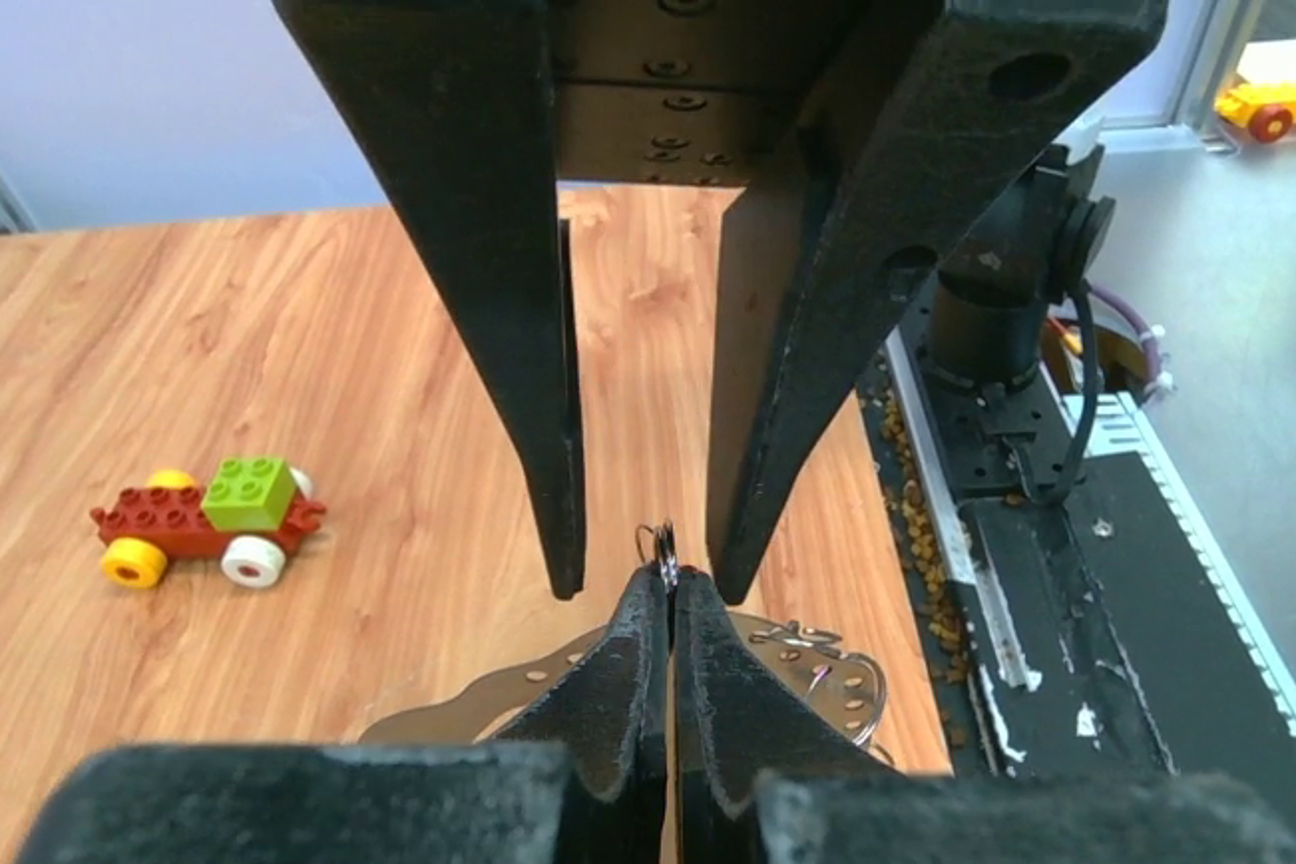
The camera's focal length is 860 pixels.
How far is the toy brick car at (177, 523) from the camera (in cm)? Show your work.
Real size ≈ 11.0 cm
Edges: (96, 523), (319, 523)
Apparent size = 319 - 96 = 223 px
Distance = focal length * real size / apparent size = 860 * 11.0 / 223 = 42.4 cm
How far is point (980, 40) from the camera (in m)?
0.075
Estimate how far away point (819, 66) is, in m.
0.106
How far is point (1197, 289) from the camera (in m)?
0.549
